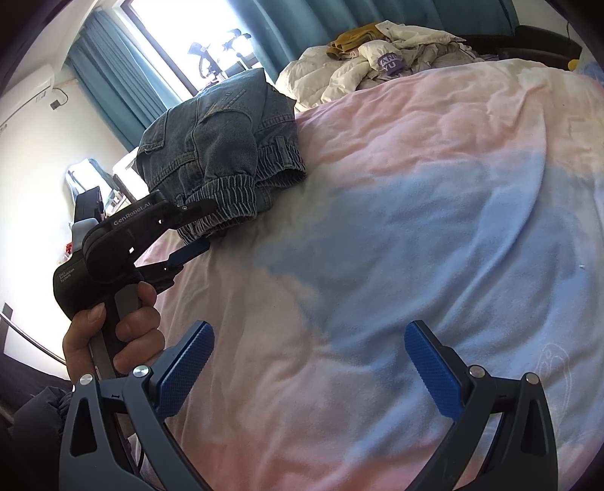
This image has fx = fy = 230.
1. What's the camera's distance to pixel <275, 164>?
The camera is 25.7 centimetres from pixel <275, 164>.
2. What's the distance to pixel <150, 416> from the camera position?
Its depth is about 4.3 centimetres.
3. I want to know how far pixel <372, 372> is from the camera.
Depth: 11.8 centimetres.
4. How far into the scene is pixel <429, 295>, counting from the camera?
Approximately 12.8 centimetres.
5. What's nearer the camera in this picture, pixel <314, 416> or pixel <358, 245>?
Pixel <314, 416> is closer.
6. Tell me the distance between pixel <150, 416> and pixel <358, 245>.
I get 17.0 centimetres.
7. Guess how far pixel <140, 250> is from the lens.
15.4 centimetres or so.
